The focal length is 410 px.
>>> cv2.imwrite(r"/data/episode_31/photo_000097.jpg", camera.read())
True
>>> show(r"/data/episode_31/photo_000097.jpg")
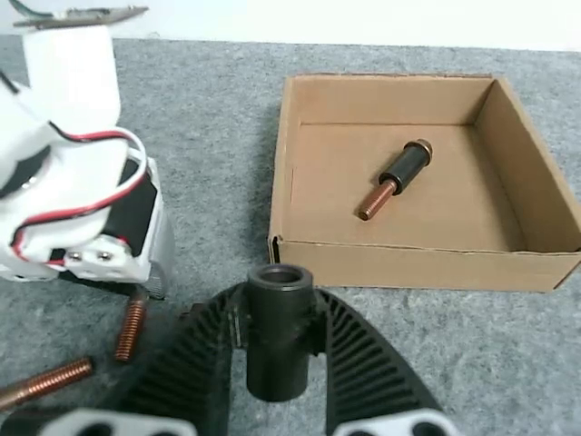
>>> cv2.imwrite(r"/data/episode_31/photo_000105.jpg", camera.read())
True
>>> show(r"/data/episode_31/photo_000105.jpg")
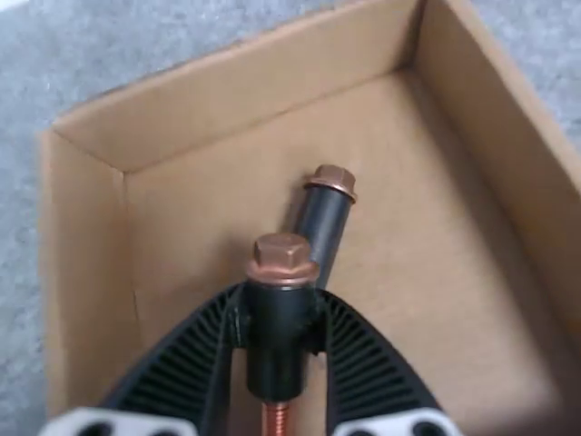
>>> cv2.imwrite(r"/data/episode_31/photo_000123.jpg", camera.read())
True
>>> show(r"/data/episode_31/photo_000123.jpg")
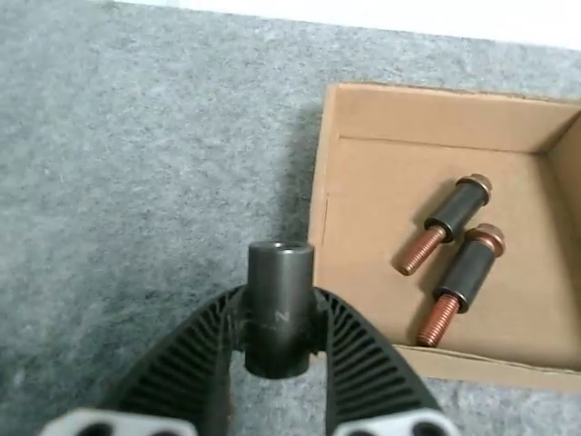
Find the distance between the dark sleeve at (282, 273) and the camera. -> 11 centimeters.
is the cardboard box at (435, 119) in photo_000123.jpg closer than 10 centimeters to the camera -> No.
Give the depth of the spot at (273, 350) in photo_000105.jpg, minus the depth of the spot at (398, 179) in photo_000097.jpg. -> -15 centimeters.
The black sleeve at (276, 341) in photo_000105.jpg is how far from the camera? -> 11 centimeters.
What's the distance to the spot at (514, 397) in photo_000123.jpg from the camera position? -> 18 centimeters.
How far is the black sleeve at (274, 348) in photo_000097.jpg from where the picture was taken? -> 11 centimeters.
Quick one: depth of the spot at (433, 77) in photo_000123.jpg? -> 32 centimeters.
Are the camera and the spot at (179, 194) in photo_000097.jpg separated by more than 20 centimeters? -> Yes.
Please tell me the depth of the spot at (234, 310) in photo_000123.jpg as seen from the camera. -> 11 centimeters.
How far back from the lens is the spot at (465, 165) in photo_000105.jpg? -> 16 centimeters.
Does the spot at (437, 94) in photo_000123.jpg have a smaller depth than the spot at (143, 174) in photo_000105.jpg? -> No.
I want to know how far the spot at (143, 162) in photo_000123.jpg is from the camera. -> 26 centimeters.
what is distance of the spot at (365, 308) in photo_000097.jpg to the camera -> 22 centimeters.
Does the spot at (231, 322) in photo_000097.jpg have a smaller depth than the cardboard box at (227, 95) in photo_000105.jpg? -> Yes.
